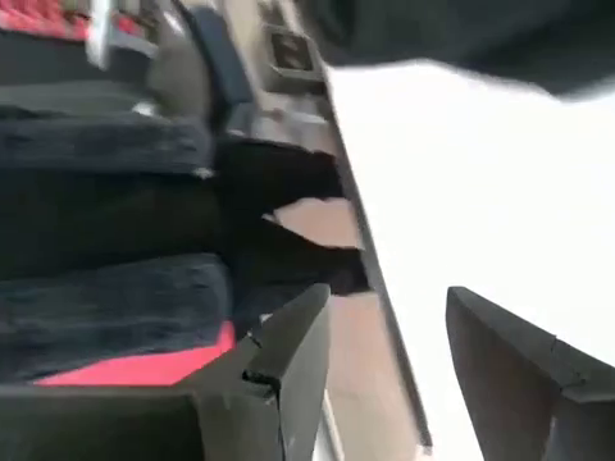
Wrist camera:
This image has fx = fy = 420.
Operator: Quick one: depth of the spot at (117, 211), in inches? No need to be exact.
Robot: 29 inches
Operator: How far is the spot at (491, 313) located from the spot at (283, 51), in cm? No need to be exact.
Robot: 31 centimeters
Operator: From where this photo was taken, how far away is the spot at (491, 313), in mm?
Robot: 83 millimeters
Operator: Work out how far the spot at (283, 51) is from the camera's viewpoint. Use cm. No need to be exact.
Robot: 34 centimeters
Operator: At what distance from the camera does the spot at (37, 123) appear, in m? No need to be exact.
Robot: 0.66 meters
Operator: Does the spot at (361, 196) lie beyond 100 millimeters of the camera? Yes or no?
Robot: Yes
